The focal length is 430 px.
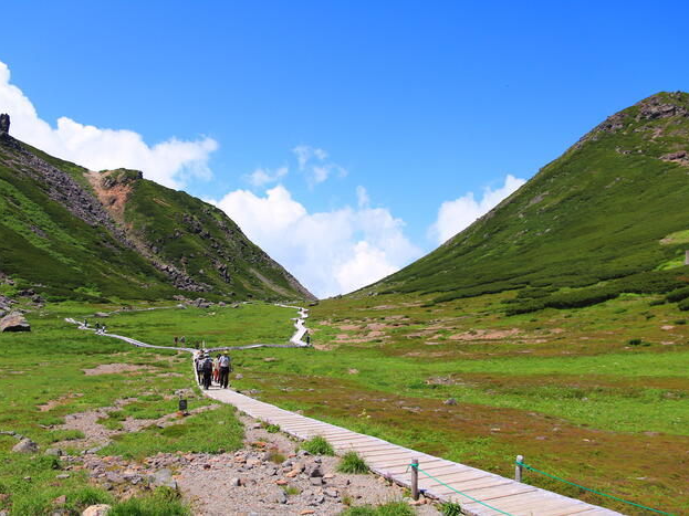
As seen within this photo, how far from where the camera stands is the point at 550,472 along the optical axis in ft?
56.6

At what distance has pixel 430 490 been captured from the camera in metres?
13.3

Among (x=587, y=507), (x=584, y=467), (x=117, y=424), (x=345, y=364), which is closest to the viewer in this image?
(x=587, y=507)

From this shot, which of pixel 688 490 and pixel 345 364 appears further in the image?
pixel 345 364

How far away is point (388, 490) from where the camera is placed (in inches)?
552

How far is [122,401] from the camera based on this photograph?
31767mm

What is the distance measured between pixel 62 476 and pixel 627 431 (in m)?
28.6

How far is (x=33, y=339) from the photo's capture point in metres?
66.9

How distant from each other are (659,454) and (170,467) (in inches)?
860

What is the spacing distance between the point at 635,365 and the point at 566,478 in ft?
107

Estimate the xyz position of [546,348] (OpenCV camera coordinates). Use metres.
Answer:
(25.13, 11.36, 55.00)

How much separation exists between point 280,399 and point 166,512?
20.3 meters

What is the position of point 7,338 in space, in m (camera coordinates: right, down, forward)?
(-52.18, 12.57, 65.38)

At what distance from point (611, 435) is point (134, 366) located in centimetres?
4933

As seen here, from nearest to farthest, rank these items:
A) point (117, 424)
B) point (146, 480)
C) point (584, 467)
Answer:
1. point (146, 480)
2. point (584, 467)
3. point (117, 424)

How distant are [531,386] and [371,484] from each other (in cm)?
2877

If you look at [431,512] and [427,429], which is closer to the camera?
[431,512]

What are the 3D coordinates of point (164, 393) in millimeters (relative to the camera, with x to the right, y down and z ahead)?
(-14579, 11032, 34588)

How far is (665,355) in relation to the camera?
146ft

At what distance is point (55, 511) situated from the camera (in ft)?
40.1

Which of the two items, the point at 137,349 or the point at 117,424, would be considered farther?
the point at 137,349

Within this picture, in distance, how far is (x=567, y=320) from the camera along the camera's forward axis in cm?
6938

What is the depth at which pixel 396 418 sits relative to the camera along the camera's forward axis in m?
26.7
